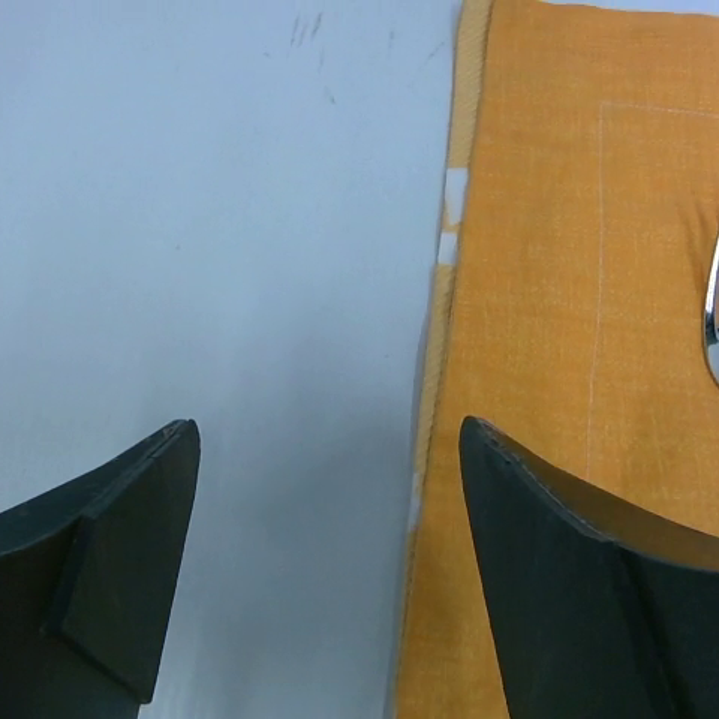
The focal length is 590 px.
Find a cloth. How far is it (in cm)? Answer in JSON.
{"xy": [622, 120], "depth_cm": 21.8}
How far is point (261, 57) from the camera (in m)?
0.24
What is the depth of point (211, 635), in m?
0.17
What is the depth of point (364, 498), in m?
0.18
